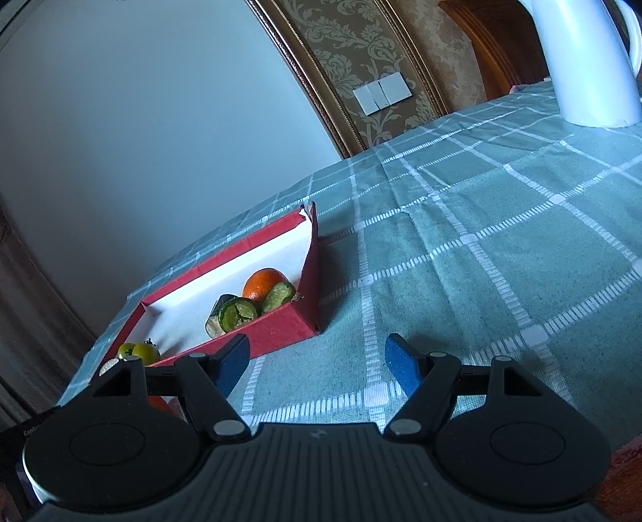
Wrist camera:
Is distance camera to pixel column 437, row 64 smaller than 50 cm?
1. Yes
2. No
2.
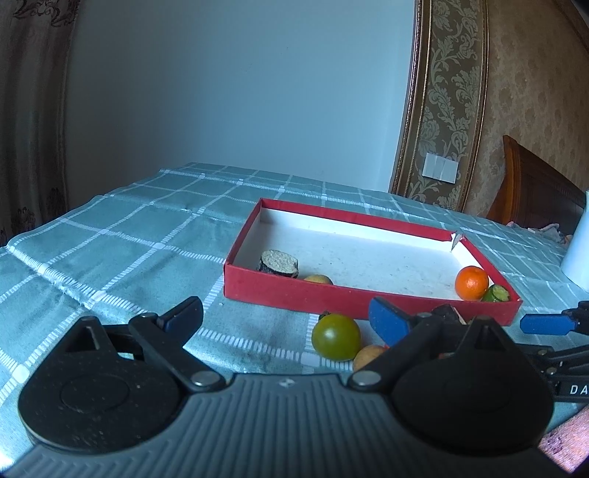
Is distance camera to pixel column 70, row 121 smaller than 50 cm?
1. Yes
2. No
2.
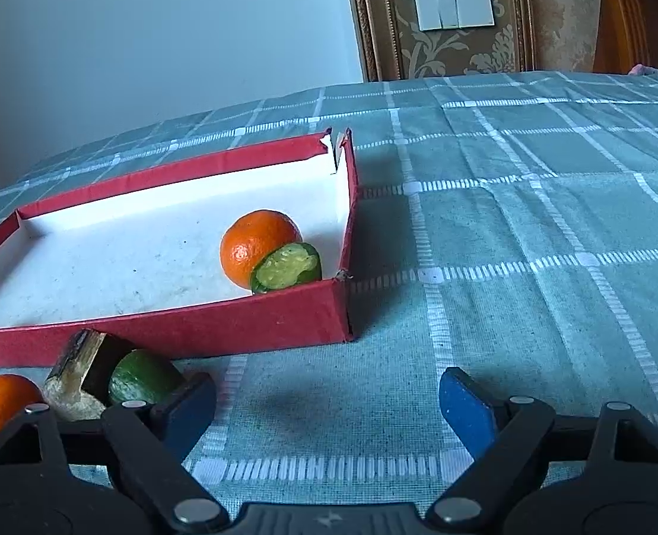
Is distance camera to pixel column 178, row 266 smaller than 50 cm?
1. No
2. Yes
2.
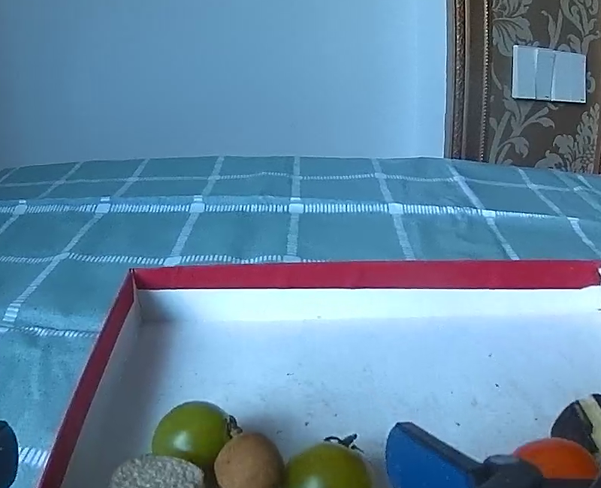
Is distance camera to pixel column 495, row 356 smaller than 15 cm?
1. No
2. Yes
1.
